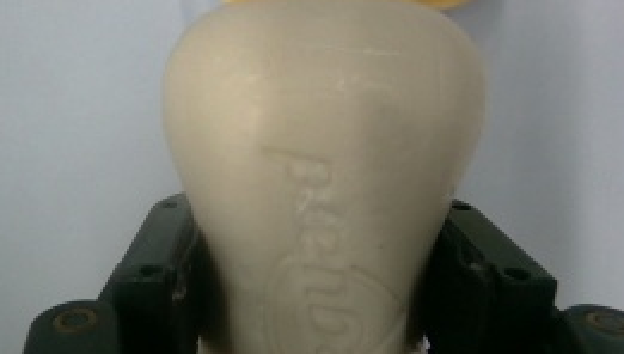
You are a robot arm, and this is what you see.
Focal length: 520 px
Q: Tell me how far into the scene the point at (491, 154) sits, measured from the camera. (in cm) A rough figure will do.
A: 22 cm
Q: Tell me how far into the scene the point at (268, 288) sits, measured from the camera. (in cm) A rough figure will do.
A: 8 cm
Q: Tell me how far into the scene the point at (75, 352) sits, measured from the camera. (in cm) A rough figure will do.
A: 6 cm
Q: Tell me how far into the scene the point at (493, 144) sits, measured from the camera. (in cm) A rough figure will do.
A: 22 cm
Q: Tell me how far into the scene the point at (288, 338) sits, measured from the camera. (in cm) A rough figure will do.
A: 8 cm
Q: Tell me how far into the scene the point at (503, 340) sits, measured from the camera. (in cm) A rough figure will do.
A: 7 cm
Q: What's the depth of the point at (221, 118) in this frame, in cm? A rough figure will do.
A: 7 cm
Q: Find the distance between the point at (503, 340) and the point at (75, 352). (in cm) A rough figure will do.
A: 6 cm
